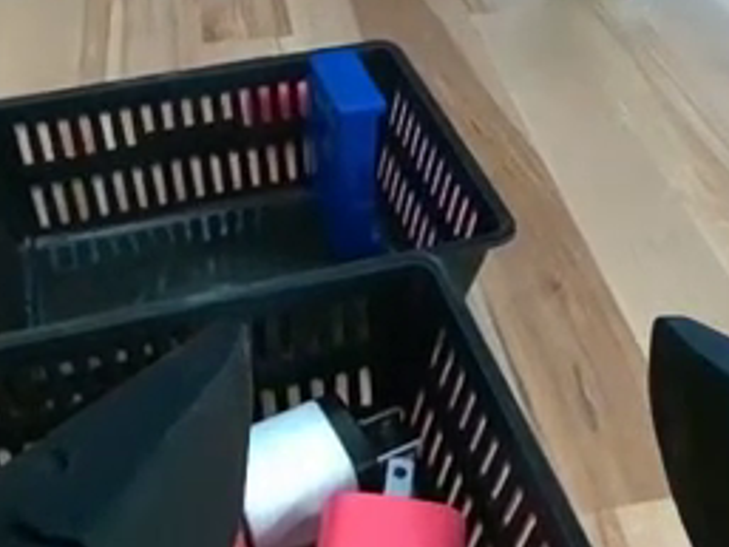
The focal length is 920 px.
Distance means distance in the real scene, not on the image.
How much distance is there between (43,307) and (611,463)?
0.598 ft

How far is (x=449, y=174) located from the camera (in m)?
0.278

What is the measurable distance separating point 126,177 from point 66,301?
47 millimetres

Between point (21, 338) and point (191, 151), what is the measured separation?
4.60 inches

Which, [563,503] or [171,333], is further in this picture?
[171,333]

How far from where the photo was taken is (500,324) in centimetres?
29.9

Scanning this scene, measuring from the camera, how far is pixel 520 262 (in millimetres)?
319

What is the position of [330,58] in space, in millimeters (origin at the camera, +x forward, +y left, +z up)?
(295, 11, 70)

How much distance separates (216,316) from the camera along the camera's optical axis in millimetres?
230

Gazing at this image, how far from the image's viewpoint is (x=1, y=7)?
0.448 m

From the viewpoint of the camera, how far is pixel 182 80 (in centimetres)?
30.6

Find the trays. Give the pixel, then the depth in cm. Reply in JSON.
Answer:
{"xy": [165, 196], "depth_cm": 32.8}

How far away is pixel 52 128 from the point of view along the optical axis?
30.2 centimetres

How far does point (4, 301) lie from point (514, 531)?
6.66 inches

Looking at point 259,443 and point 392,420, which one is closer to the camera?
point 259,443

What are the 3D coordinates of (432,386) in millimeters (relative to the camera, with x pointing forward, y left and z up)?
(237, -18, -28)

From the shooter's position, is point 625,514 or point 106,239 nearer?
point 625,514

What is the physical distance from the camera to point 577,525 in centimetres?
18.3
